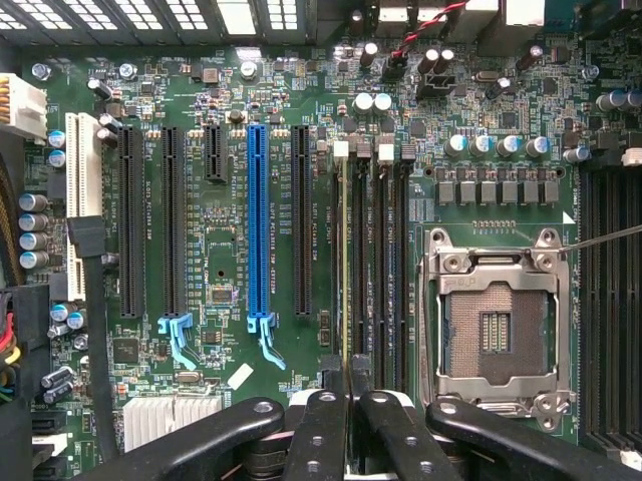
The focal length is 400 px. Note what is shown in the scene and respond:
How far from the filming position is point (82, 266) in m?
0.177

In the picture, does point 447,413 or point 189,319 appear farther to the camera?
point 189,319

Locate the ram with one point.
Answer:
[344,261]

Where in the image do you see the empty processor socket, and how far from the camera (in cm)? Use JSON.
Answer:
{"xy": [494, 321], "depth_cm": 19.8}

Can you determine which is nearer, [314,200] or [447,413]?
[447,413]

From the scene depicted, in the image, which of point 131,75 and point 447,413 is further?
point 131,75

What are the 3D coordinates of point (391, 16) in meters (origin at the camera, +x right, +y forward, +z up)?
(0.033, 0.182, 0.107)

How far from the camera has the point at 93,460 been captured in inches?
7.78

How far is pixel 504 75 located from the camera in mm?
200

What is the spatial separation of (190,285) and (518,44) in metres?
0.197

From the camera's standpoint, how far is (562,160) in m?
0.201

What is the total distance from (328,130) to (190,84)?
73 millimetres

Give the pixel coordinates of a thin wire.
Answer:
(602, 239)

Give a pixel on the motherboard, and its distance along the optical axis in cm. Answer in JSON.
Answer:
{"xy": [226, 200], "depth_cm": 19.7}

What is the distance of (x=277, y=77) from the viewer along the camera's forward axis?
19.7cm

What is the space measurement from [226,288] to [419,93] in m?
0.136

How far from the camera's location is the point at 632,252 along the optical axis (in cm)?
20.0

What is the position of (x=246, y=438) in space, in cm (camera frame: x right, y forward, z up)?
(-1.7, 9.0, -4.4)

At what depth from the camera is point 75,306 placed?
0.193 metres

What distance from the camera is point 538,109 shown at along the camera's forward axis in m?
0.200
